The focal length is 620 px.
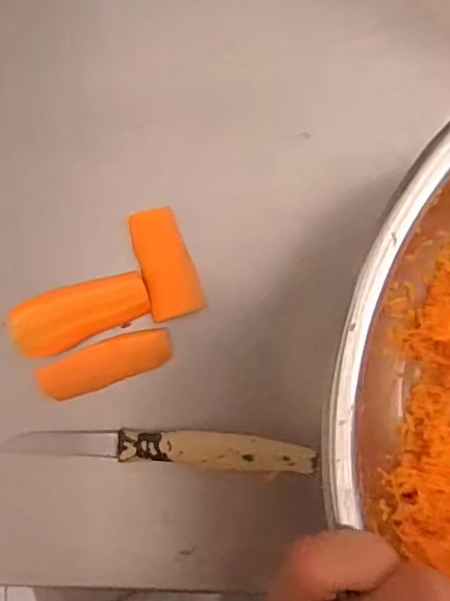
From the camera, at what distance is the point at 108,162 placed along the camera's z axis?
1.47m

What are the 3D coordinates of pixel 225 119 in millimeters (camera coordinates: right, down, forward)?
(-7, -456, 1588)

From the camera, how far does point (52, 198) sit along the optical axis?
1479 millimetres

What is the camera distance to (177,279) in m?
0.32

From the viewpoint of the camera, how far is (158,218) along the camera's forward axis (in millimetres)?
316

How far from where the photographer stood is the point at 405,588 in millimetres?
194

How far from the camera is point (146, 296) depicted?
314mm

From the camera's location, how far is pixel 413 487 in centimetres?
30.6

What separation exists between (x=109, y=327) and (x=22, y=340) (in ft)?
0.14

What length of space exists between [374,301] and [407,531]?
0.458ft

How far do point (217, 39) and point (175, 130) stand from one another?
0.745ft

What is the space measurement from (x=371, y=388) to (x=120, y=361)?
0.396 feet

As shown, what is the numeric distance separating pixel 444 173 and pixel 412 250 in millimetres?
87

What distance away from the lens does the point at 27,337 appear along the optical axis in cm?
30.1

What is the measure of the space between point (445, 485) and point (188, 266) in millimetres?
155

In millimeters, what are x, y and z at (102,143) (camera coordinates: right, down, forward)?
(-301, -380, 1485)

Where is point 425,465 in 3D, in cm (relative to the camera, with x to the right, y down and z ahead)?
(9.0, 7.6, 30.7)

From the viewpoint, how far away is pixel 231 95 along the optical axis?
1.56 m
